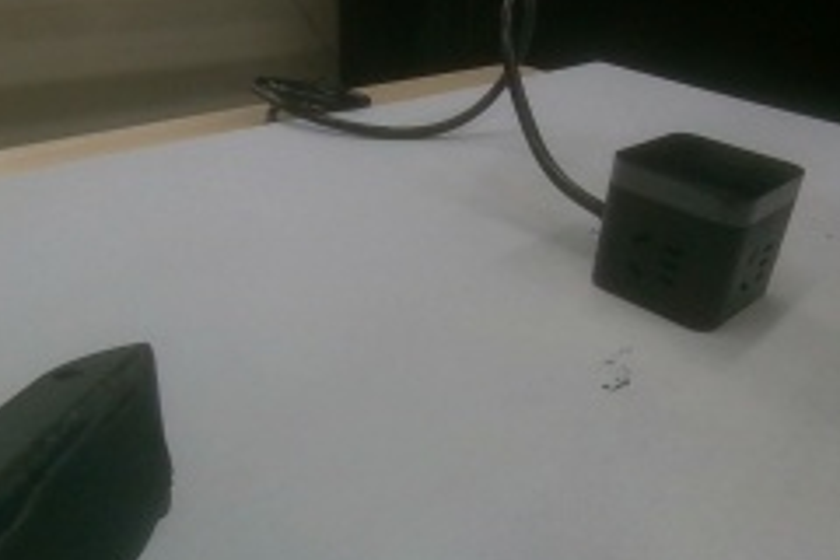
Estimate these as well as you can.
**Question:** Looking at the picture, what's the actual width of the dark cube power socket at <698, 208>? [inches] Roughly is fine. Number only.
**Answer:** 3

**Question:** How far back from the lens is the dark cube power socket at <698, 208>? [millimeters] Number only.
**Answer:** 279

